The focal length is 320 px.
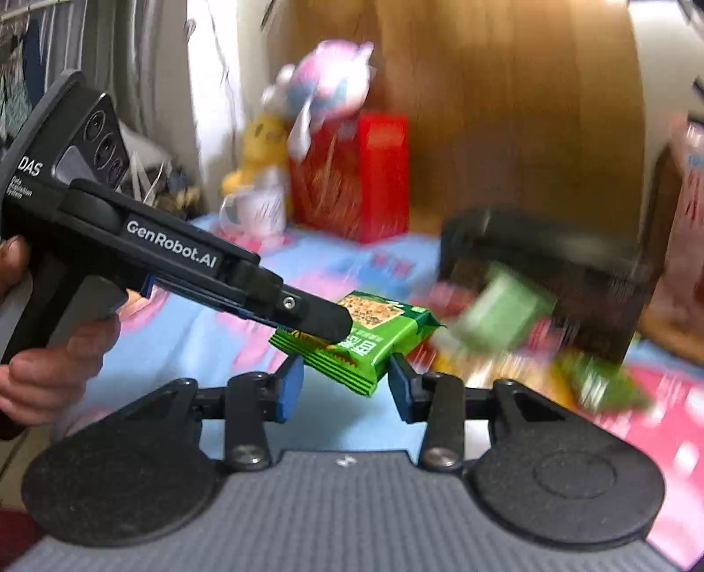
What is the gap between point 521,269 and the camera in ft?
0.80

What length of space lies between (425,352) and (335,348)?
12.1cm

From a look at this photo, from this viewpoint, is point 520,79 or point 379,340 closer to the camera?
point 379,340

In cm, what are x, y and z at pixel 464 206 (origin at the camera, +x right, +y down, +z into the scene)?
(18.5, -11.4, 47.0)

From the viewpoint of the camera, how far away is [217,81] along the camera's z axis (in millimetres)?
707

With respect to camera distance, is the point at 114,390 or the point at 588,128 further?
the point at 588,128

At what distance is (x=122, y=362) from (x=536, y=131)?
0.55m

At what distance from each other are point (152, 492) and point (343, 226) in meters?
0.48

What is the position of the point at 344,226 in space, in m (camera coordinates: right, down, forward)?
(0.000, -0.084, 0.498)

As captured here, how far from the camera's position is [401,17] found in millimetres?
400

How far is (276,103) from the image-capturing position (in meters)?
0.51

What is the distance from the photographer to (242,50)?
0.69m

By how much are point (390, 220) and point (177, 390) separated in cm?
44.6

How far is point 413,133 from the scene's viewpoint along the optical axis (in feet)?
1.58

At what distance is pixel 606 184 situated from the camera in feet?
0.99

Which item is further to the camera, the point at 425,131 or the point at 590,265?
the point at 425,131

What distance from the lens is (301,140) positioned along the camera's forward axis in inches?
17.82

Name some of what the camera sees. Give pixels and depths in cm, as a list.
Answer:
- black box [541,259]: 22.7 cm
